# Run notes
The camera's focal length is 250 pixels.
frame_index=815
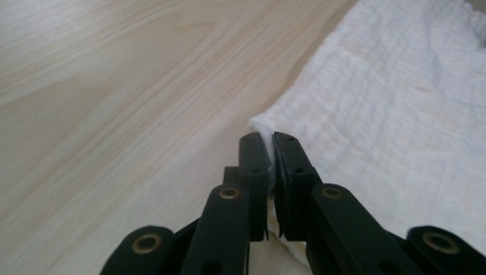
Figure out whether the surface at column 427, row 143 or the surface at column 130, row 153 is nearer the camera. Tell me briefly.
Pretty sure it's the surface at column 130, row 153.
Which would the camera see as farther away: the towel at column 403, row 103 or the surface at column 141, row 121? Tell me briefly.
It would be the towel at column 403, row 103.
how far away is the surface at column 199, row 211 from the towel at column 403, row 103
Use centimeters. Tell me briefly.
It's about 14.7 centimeters.
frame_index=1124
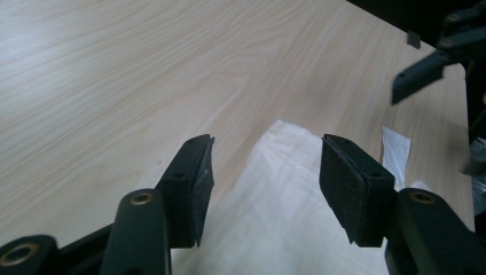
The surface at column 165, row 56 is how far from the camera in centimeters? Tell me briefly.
That's 23.0 centimeters.
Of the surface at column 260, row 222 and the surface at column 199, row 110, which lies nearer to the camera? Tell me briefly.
The surface at column 260, row 222.
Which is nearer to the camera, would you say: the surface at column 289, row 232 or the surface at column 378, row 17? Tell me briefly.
The surface at column 289, row 232 is nearer.
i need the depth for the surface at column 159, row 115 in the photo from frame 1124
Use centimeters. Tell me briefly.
The depth is 19.1 centimeters.
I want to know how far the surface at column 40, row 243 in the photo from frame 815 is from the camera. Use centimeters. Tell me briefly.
Looks like 9.6 centimeters.
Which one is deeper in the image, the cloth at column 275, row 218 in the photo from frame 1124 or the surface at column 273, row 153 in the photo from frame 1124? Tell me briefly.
The surface at column 273, row 153 in the photo from frame 1124 is the farther one.
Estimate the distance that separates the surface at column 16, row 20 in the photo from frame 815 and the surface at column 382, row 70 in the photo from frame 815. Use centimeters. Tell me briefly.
22.7 centimeters or so.
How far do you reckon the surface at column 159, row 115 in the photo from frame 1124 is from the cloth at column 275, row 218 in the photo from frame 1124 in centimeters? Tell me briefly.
I get 11.4 centimeters.
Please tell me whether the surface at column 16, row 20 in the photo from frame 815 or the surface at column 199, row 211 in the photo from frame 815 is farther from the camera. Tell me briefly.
It would be the surface at column 16, row 20 in the photo from frame 815.
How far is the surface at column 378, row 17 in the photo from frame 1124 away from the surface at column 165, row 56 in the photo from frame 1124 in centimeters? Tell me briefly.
Straight line: 37.3 centimeters.
